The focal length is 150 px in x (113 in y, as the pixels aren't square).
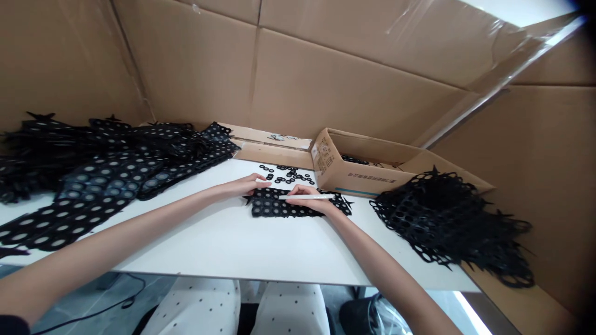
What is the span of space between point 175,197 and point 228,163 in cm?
19.5

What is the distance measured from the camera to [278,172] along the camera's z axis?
503mm

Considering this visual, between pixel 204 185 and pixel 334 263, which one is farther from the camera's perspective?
pixel 204 185

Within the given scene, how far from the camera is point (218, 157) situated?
17.71 inches

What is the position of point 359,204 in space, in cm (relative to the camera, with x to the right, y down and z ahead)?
(20.9, 15.5, 45.5)

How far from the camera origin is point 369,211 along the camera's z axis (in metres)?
0.436

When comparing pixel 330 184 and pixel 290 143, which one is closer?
pixel 330 184

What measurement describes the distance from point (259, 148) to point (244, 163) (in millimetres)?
146

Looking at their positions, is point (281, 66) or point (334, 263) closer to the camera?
point (334, 263)

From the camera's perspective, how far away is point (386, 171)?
38.5 centimetres

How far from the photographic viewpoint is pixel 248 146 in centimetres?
60.4

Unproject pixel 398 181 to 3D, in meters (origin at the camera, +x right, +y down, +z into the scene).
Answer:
(0.299, 0.055, 0.407)

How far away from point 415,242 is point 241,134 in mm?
784

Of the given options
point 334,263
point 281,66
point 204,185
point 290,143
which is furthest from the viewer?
point 290,143

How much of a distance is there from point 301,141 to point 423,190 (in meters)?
0.562

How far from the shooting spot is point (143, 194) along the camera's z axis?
0.975 ft

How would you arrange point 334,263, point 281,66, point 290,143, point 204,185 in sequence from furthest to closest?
point 290,143 → point 281,66 → point 204,185 → point 334,263

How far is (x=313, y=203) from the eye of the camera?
1.141ft

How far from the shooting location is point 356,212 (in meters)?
0.421

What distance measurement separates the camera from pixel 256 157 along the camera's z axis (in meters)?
0.539

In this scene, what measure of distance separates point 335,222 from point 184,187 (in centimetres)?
36.7

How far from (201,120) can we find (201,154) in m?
0.268

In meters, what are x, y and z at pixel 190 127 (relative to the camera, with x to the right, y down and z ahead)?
(-0.402, -0.206, 0.579)
